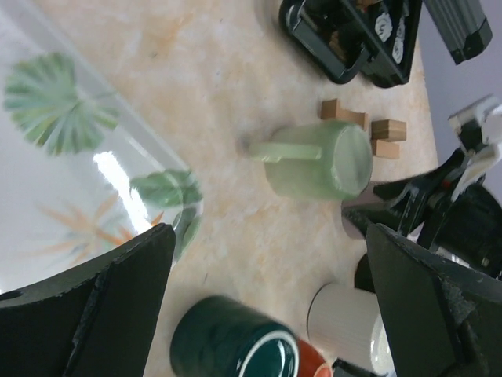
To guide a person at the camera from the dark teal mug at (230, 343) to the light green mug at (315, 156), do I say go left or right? right
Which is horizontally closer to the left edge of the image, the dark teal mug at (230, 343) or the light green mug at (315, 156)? the dark teal mug
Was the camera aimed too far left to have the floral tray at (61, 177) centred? no
